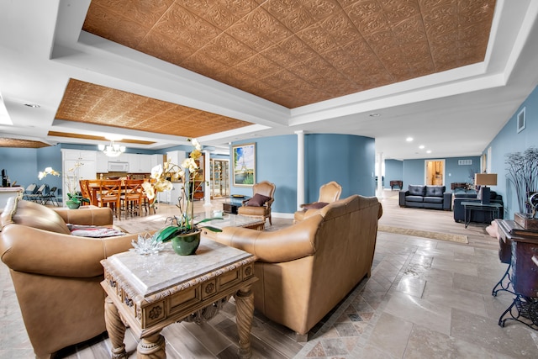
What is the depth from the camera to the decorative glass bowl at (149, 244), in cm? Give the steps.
Opposite edges: (131, 245), (164, 243)
Actual span parallel to the image plane ≈ 20.4 cm
Span in the image = √((164 - 131)² + (245 - 243)²) = 33 px
Focal length ≈ 220 px
Distance from the camera = focal length · actual span / span in the image = 220 · 20.4 / 33 = 136.0 cm
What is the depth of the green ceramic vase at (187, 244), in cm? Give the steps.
Opposite edges: (171, 242), (200, 242)
Actual span parallel to the image plane ≈ 17.1 cm
Span in the image = 200 - 171 = 29 px
Distance from the camera = focal length · actual span / span in the image = 220 · 17.1 / 29 = 129.7 cm
